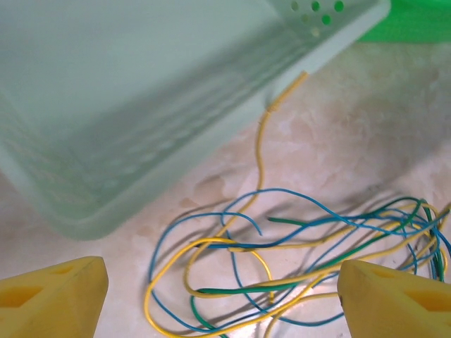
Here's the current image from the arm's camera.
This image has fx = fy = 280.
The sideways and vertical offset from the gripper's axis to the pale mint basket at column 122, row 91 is 7.7 cm left and 3.4 cm up.
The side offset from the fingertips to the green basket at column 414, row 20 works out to 16.0 cm right.
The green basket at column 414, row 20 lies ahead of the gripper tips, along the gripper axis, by 19.5 cm.
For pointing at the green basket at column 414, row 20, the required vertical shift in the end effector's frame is up.
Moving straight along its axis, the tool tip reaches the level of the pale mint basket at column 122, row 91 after 14.9 cm.
